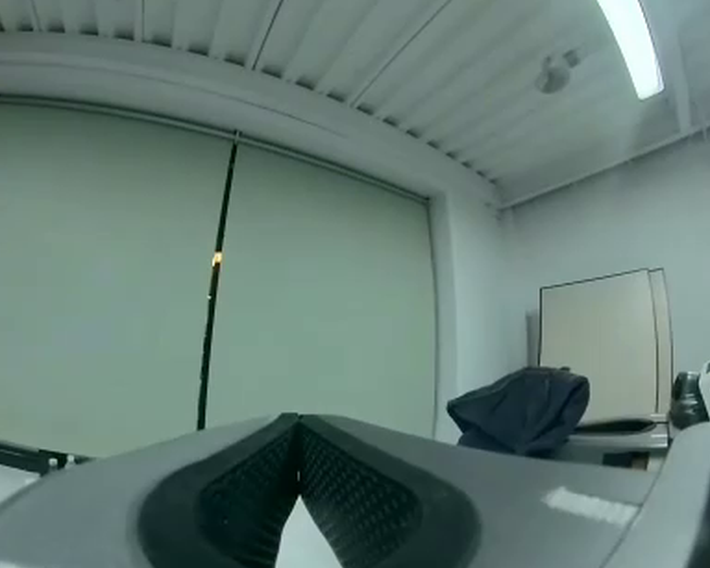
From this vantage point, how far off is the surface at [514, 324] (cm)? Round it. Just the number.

270

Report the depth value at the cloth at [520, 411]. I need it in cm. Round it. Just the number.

21

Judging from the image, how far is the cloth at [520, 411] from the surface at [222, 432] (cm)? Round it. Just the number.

22

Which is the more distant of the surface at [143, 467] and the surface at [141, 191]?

surface at [141, 191]

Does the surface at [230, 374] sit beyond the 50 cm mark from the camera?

Yes.

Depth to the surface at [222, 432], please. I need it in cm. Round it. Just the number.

9

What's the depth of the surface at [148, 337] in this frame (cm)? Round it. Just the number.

108

